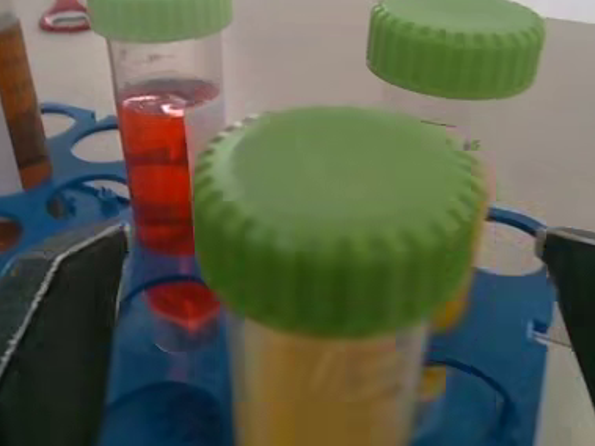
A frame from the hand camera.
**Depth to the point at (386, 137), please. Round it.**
Estimated at 8 cm.

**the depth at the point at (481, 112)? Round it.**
Roughly 12 cm.

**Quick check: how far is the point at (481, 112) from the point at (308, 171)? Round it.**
The distance is about 6 cm.

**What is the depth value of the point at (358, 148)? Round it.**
I'd say 8 cm.

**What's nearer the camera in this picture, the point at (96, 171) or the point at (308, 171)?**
The point at (308, 171) sits closer.

